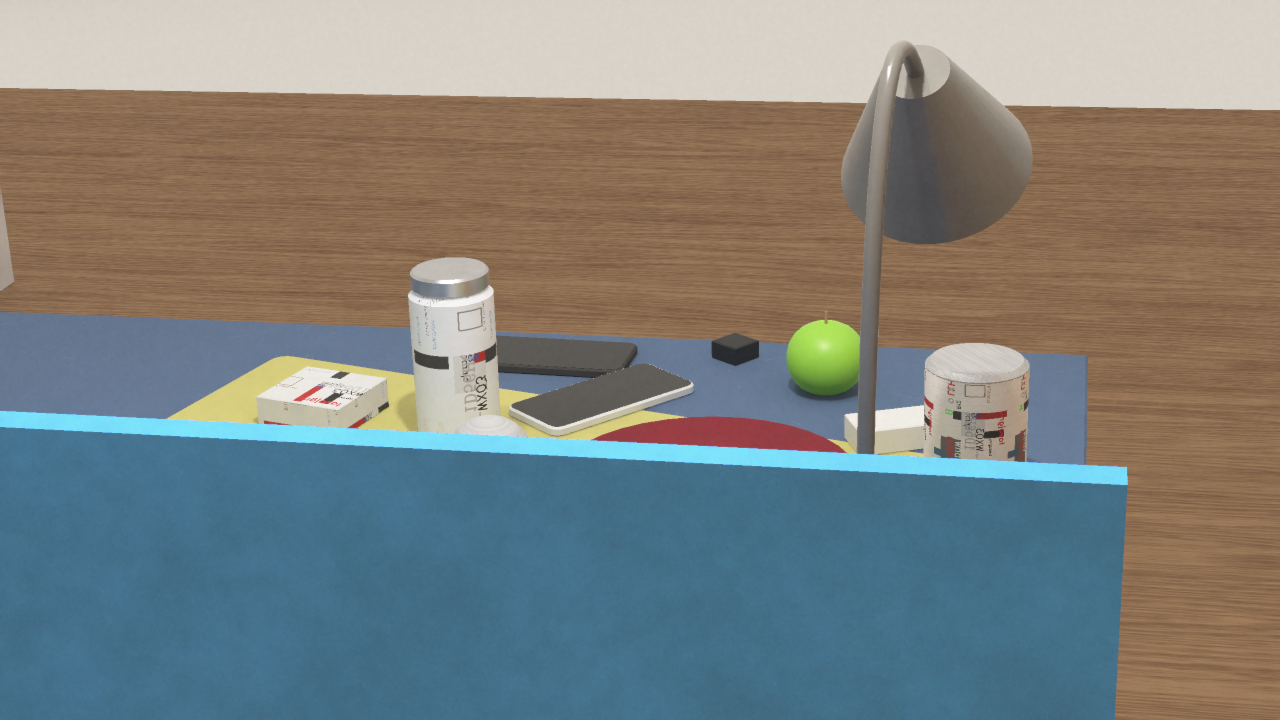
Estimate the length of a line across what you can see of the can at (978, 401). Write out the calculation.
Actual size ~ 7.2 cm
Edge pixels: (924, 399), (1027, 403)
Size in the image = sqrt((1027 - 924)**2 + (403 - 399)**2) = 103 px
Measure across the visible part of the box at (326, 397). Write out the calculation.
Actual size ~ 10.4 cm
Edge pixels: (260, 394), (388, 400)
Size in the image = sqrt((388 - 260)**2 + (400 - 394)**2) = 128 px
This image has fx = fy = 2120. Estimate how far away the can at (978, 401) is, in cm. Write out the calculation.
Distance from the camera = focal length * actual size / size in the image = 2120 * 7.2 / 103 = 148.2 cm
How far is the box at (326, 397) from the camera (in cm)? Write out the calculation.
Distance from the camera = focal length * actual size / size in the image = 2120 * 10.4 / 128 = 172.2 cm
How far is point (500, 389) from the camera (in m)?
1.79
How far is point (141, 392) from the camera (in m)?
1.81
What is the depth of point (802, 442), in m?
1.63
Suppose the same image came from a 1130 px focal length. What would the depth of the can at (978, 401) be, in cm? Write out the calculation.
Distance from the camera = focal length * actual size / size in the image = 1130 * 7.2 / 103 = 79.0 cm
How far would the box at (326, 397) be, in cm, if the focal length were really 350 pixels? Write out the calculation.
Distance from the camera = focal length * actual size / size in the image = 350 * 10.4 / 128 = 28.4 cm
